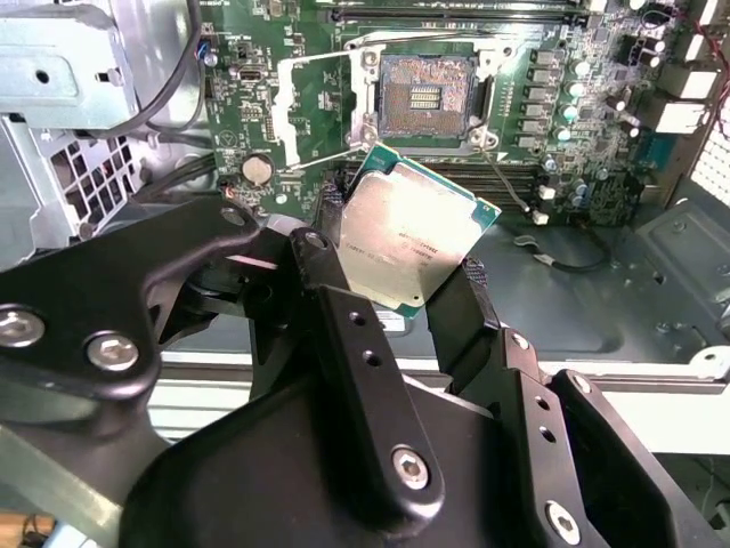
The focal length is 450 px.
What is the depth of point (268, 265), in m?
0.112
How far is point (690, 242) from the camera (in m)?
0.252
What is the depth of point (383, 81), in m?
0.279
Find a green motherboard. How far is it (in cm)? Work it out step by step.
Location: (522, 85)
Edge pixels: (209, 112), (627, 112)
Apparent span = 627 - 209 = 418 px
True span: about 27.4 cm
Distance = focal length * true span / apparent span = 450 * 27.4 / 418 = 29.5 cm
